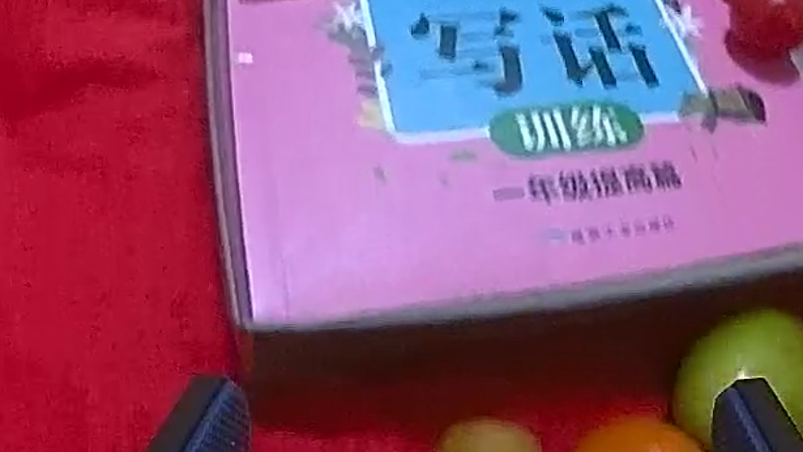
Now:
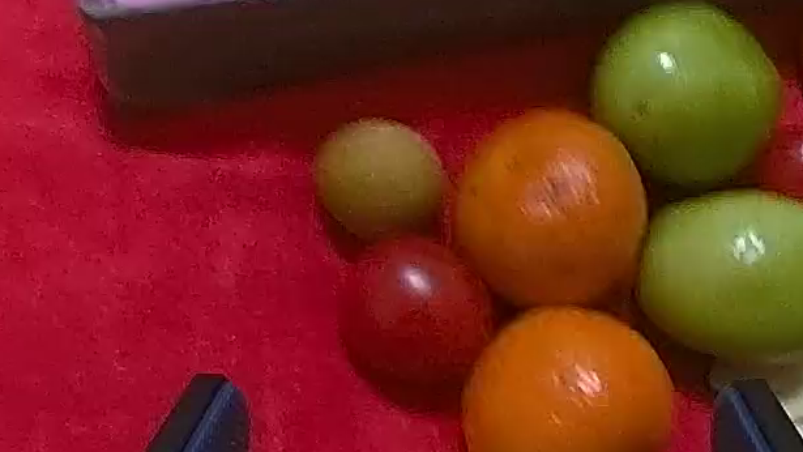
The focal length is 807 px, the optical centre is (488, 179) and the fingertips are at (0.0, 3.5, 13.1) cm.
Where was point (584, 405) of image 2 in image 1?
out of view
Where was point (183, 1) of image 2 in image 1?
[326, 323]
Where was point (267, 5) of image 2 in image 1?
[407, 330]
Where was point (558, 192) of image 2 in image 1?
out of view
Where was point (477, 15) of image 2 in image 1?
[582, 327]
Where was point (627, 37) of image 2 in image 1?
[708, 342]
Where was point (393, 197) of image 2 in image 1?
out of view
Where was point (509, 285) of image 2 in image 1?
out of view
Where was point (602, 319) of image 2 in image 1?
out of view
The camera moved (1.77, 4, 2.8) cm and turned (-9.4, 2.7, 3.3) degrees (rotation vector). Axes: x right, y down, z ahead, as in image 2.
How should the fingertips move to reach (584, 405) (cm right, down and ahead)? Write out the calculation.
In image 1: out of view, so can't triangulate
Estimated depth ≈ 14.2 cm
Right of the camera ≈ 1.8 cm
Down from the camera ≈ 4.1 cm
From the fingertips = (right, down, depth) − fingertips = (1.8, 4.1, 14.2) − (0.0, 3.5, 13.1) = (1.8, 0.6, 1.1) cm
Would closing now pinch that exact spot? maybe
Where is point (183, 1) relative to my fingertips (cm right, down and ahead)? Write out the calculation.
In image 1: (326, 323)
Lens distortion: too large to triangulate
Estimated depth ≈ 14.6 cm
Right of the camera ≈ -5.9 cm
Down from the camera ≈ -3.4 cm
From the fingertips = (right, down, depth) − fingertips = (-5.9, -3.4, 14.6) − (0.0, 3.5, 13.1) = (-5.9, -6.9, 1.5) cm
Would closing now pinch that exact spot? no
